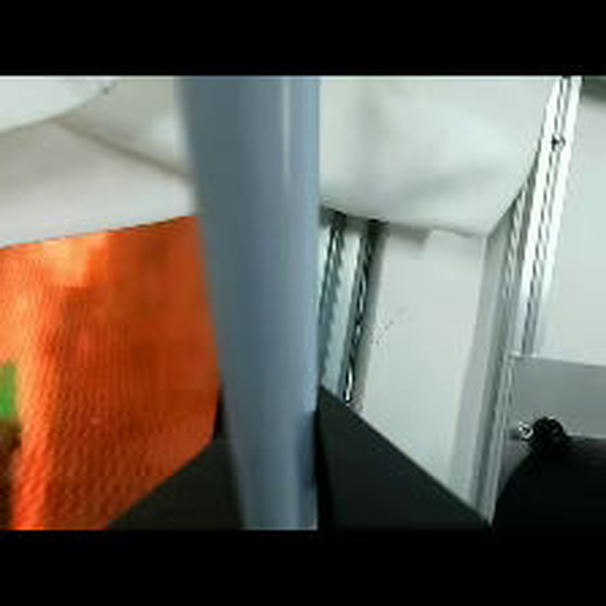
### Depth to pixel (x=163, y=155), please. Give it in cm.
30

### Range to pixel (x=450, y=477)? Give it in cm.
35

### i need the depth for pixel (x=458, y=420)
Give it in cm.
35

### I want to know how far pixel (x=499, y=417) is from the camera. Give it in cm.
35

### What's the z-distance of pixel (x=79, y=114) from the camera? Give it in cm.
29

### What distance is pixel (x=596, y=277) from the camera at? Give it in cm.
37

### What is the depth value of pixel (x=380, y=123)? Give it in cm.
30

